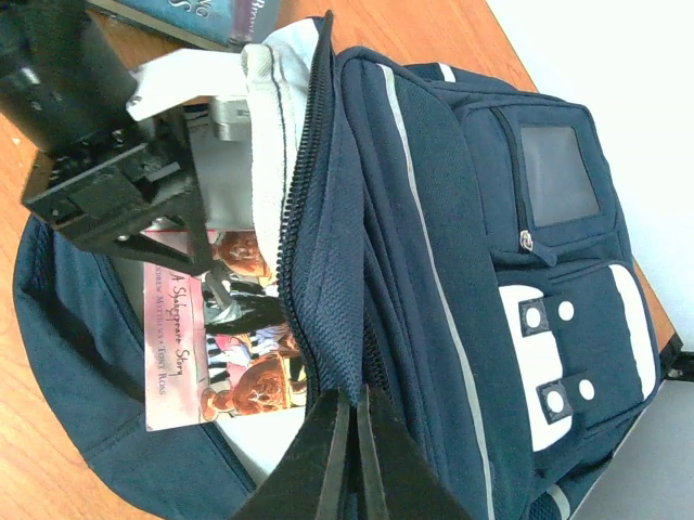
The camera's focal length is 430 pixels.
Find the real distance, not the image one, between the surface at (x=21, y=49) and the surface at (x=227, y=199). Measure in cm.
16.7
For my depth test, please say which of the surface at (x=21, y=49) and the surface at (x=593, y=104) is the farther object.
surface at (x=593, y=104)
Distance of the surface at (x=524, y=53) from the lens? Measure in cm.
52.4
Which has the larger distance to the camera, the surface at (x=49, y=200) or the surface at (x=191, y=398)?
surface at (x=191, y=398)
farther from camera: the surface at (x=677, y=137) than the surface at (x=227, y=199)?
Yes
